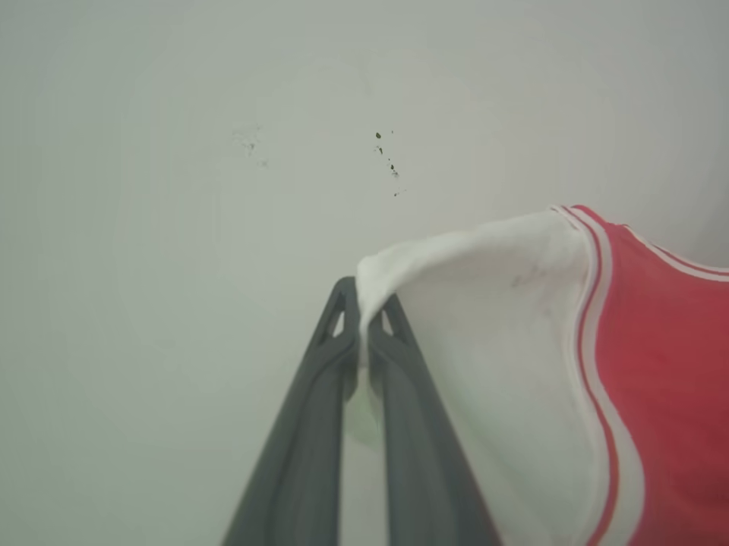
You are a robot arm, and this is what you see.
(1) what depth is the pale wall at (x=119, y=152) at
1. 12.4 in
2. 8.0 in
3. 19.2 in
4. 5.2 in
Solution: 1
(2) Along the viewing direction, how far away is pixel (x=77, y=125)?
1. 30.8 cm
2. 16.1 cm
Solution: 1
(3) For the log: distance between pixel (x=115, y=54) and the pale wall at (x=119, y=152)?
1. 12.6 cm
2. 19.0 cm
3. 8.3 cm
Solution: 3
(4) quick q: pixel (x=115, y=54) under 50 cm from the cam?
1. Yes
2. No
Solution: 1
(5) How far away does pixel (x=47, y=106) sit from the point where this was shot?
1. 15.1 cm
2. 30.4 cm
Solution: 2
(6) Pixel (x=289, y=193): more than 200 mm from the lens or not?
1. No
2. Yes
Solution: 2
